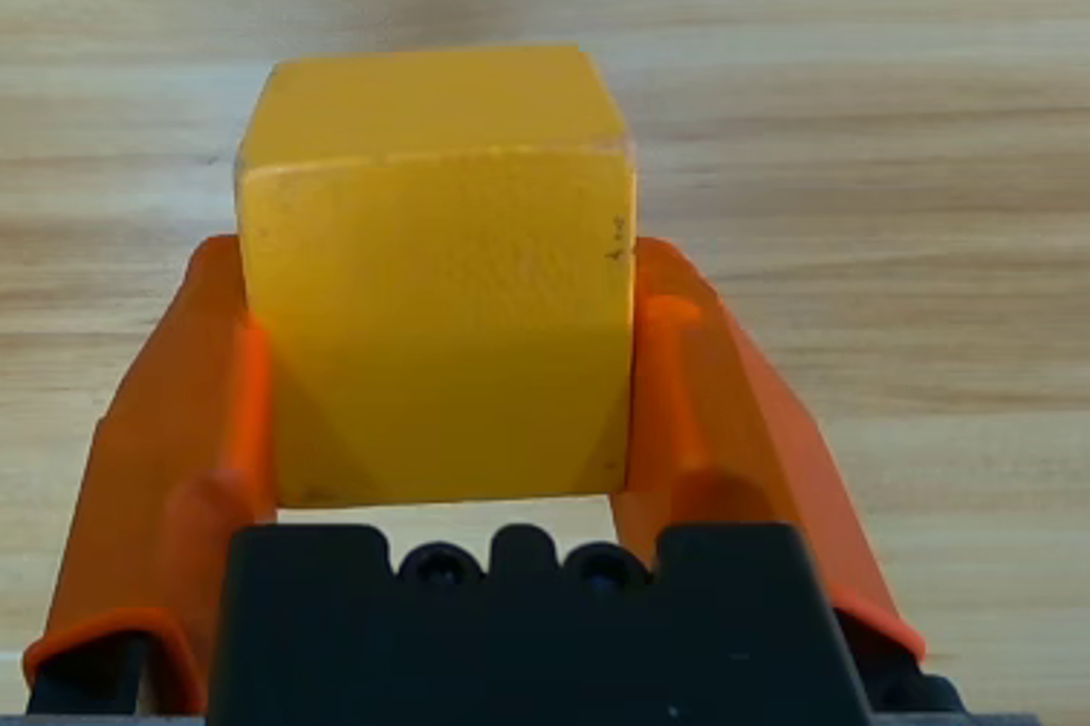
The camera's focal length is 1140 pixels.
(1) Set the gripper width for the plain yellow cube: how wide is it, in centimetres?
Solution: 4.0 cm
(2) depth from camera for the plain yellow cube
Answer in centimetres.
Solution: 11.6 cm
